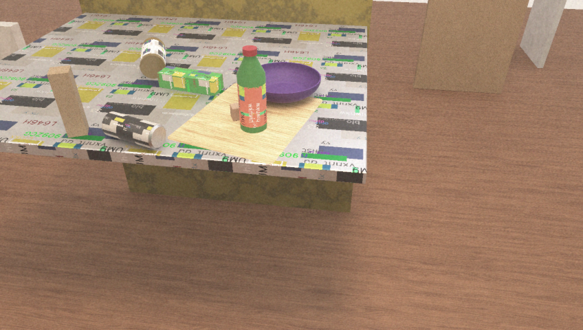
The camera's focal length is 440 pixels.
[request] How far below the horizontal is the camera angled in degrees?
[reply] 35 deg
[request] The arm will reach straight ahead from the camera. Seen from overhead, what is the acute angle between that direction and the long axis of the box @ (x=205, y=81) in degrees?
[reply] 72 deg
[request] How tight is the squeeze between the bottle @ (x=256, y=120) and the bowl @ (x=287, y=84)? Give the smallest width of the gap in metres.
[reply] 0.046 meters
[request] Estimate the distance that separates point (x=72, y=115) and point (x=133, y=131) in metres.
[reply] 0.147 meters
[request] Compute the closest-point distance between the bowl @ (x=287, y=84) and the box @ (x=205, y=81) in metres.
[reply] 0.068 meters
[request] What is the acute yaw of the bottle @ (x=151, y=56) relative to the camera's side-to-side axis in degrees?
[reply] 77 deg
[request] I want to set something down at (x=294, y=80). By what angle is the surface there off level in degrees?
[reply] 32 deg
